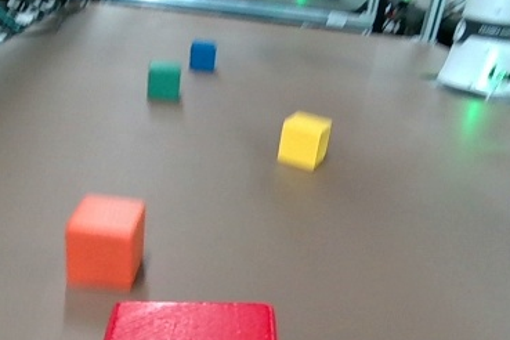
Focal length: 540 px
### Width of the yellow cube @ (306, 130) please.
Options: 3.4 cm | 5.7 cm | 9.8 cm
5.7 cm

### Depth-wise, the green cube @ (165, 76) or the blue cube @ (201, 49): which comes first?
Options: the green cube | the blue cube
the green cube

